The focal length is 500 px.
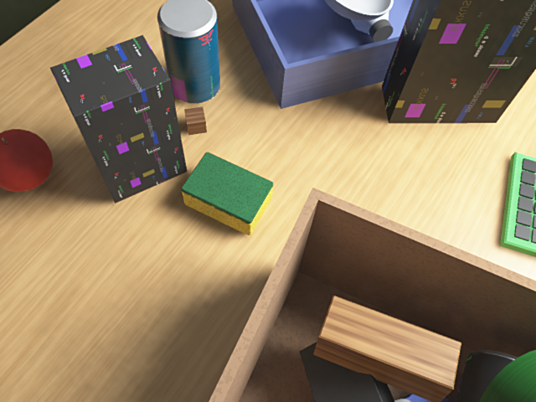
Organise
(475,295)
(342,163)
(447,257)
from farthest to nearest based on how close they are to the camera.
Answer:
1. (342,163)
2. (475,295)
3. (447,257)

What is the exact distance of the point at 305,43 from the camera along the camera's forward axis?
2.326 ft

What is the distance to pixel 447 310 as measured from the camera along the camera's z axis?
46.7cm

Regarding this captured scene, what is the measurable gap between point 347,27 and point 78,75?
416 millimetres

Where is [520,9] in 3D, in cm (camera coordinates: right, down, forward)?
(24.7, -18.8, 49.4)

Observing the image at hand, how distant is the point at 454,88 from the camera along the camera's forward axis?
595 mm

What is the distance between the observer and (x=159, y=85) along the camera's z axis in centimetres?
46.1

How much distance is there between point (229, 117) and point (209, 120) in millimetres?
25

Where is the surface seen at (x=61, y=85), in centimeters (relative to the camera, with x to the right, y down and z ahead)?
(-18.6, -10.4, 45.3)

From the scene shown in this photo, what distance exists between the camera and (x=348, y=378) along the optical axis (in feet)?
1.403

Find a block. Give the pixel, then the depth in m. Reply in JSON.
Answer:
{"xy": [389, 350], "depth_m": 0.398}

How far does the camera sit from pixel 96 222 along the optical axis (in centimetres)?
57.0

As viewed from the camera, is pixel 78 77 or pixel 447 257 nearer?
pixel 447 257

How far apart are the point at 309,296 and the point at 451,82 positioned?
297mm

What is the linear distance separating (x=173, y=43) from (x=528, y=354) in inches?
17.84

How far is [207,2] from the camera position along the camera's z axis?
56.9cm

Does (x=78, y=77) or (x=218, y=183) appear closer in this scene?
(x=78, y=77)

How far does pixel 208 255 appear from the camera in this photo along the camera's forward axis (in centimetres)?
55.7
